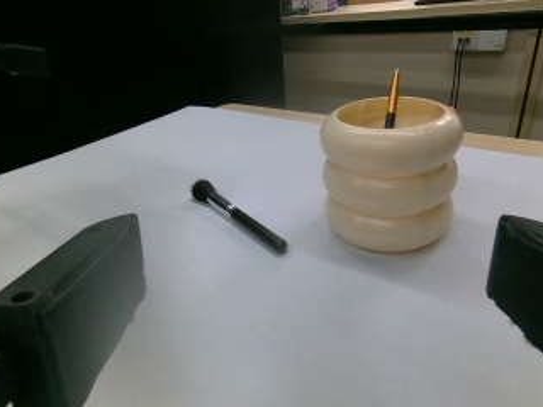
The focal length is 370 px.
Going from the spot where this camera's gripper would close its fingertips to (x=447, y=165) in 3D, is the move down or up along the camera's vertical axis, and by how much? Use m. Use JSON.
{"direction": "up", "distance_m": 0.033}

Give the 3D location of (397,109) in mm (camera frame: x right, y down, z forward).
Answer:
(105, -78, 301)

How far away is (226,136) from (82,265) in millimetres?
514

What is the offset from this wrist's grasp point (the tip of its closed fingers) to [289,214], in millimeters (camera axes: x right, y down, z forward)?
(5, 4, 239)

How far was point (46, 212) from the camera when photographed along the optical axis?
1.371 feet

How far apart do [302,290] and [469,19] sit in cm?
104.6

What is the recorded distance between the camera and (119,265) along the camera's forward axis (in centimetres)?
8.0

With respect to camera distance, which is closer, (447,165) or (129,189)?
(447,165)

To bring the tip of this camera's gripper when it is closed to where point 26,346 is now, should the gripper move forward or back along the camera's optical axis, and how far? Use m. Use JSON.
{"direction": "back", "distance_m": 0.054}

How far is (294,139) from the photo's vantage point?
20.46 inches

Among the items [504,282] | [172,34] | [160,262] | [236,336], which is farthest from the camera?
[172,34]

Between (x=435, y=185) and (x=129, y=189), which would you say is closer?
(x=435, y=185)

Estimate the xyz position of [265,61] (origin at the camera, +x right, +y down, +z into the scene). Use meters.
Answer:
(-0.023, -0.567, 1.469)

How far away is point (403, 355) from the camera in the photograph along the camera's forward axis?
20.6cm

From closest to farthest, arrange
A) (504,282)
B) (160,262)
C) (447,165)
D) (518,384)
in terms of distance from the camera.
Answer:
(504,282) < (518,384) < (447,165) < (160,262)

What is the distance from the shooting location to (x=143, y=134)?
2.055ft

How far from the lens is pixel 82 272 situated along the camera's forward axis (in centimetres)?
6.8

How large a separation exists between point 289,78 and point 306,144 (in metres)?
1.48

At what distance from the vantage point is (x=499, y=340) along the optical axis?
0.673 feet

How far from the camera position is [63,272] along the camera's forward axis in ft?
0.22

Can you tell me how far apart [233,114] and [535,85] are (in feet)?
3.89

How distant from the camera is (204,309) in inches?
10.16

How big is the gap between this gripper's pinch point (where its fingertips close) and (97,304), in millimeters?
62

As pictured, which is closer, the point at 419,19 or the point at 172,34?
the point at 419,19

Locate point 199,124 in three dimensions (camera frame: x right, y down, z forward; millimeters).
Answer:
(-124, -136, 638)

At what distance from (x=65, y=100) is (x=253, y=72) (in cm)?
70.4
